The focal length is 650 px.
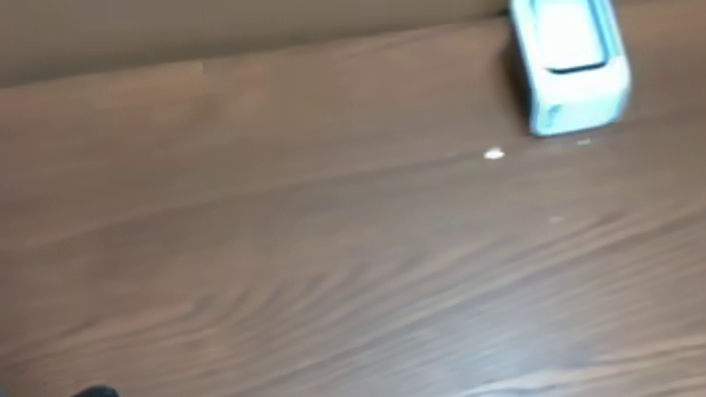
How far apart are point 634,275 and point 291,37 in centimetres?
40.8

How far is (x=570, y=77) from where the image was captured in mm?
562

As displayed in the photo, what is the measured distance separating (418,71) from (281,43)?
0.142m

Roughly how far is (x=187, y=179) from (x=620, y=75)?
15.73 inches

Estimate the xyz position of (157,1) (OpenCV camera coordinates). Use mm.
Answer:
(-174, -179, 625)

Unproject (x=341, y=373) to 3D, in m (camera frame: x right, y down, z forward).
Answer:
(-0.007, 0.134, 0.506)

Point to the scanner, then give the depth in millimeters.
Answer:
[568, 53], 567 millimeters

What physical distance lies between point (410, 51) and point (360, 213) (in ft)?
0.641

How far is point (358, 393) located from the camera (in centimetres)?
49.8

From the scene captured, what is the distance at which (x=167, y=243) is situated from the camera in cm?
57.2

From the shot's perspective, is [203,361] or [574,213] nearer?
[203,361]

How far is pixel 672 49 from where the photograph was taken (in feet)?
2.148

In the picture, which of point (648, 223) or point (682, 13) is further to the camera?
point (682, 13)

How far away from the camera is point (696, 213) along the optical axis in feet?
1.821

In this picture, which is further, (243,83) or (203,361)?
(243,83)

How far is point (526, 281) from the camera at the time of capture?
0.534m

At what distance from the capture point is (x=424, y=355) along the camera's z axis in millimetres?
509

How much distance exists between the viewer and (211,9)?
638 millimetres
